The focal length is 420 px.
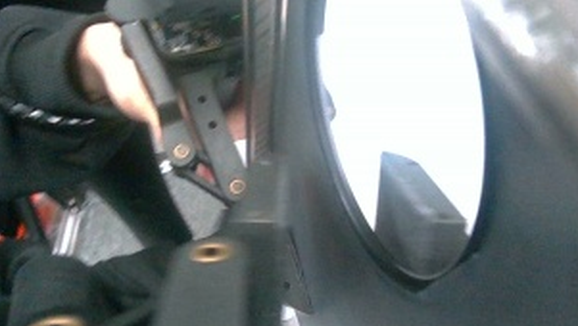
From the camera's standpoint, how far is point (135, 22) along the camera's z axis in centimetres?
14.3

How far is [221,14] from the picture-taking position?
0.140 meters

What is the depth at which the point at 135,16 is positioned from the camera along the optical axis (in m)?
0.142

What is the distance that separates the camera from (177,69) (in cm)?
14.4

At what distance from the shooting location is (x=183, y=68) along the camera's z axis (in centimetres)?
14.5
